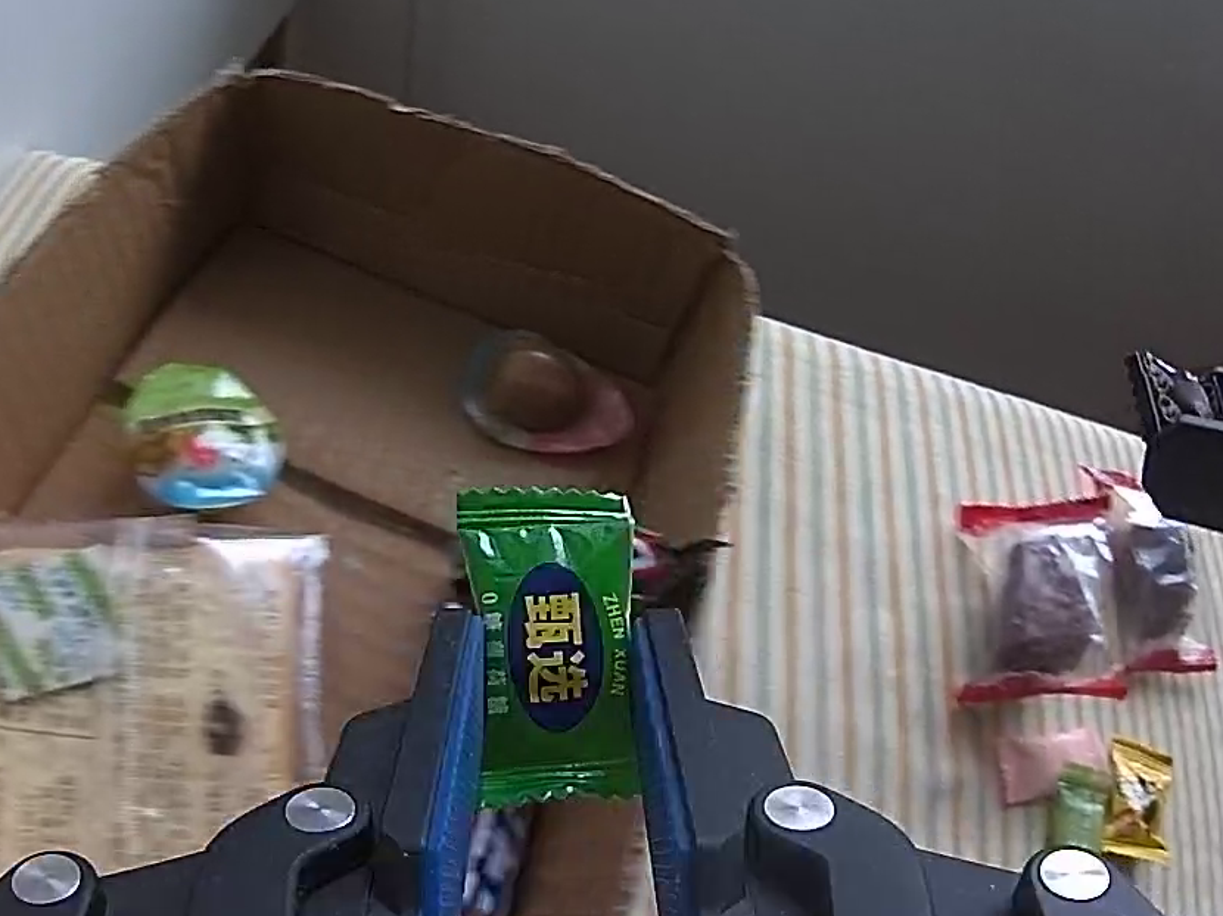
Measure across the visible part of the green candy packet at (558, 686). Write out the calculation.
Actual size ≈ 4.3 cm
Opposite edges: (542, 488), (567, 795)
Size in pixels = sqrt((567 - 542)^2 + (795 - 488)^2) = 308 px
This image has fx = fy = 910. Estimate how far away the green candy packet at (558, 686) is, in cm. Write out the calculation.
Depth = focal length * actual size / size in pixels = 910 * 4.3 / 308 = 12.7 cm
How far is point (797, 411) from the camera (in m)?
0.30
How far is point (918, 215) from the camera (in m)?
0.73
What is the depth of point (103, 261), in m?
0.22
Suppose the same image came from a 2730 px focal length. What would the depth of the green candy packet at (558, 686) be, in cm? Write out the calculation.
Depth = focal length * actual size / size in pixels = 2730 * 4.3 / 308 = 38.1 cm
